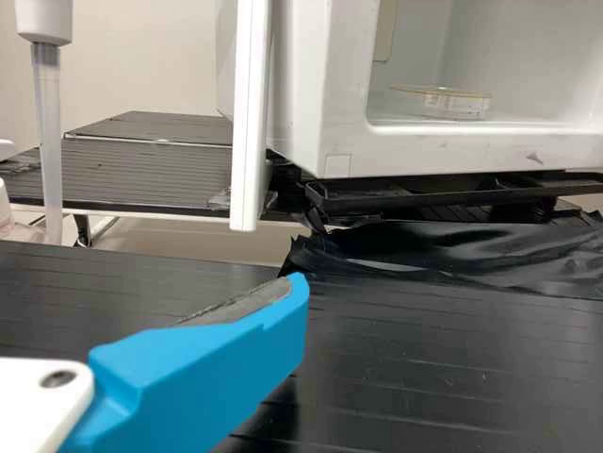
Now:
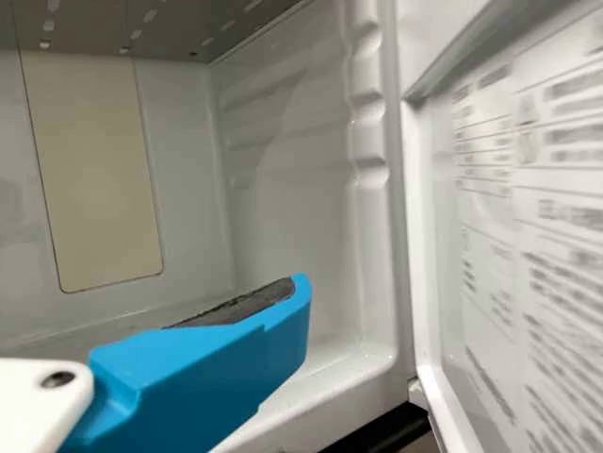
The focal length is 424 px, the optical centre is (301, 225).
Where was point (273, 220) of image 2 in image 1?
[508, 20]
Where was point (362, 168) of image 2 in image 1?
out of view
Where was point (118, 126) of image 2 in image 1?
out of view
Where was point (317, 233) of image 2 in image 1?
[560, 27]
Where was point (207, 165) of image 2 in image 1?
out of view
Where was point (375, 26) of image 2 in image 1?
out of view
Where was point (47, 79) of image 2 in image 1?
out of view
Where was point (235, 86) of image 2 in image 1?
out of view
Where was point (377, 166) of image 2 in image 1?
out of view
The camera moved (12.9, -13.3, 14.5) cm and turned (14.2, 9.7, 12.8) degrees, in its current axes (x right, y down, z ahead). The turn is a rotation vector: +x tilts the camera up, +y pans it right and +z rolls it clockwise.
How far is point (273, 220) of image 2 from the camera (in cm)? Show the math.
Match in image 1: (508, 20)
Lens distortion: small
With the camera's turn undone = (508, 20) rotated by (-14.2, -9.7, -12.8) degrees = (380, 118)
Shift in x = 380 − 273 = 107 px
Pixels from centre = 380 − 301 = 79 px
Depth = (focal length × move right − pixels from centre × move ahead) ÷ shift = (424 × 12.9 − 79 × 14.5) ÷ 107 = (5469.6 − 1145.5) ÷ 107 = 4324.1 ÷ 107 = 40.4 cm
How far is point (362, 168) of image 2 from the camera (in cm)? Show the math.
Match in image 1: out of view, so can't triangulate
Estimated depth ≈ 29.2 cm
